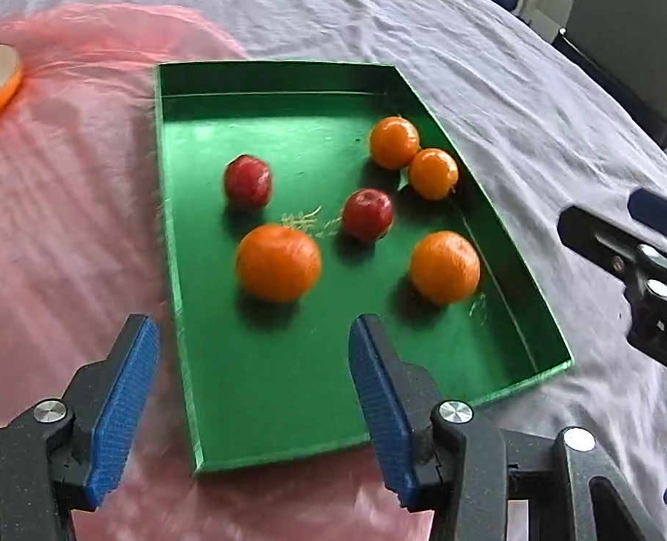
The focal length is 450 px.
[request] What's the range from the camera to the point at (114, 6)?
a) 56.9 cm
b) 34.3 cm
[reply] b
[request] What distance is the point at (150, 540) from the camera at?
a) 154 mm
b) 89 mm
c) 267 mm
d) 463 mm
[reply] a
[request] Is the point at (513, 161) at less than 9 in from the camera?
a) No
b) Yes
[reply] a
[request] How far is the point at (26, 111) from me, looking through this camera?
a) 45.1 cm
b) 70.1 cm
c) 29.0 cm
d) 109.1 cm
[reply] c
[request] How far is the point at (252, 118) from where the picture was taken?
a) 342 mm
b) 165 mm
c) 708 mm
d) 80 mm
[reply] a
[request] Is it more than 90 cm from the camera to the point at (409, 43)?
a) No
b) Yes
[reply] a
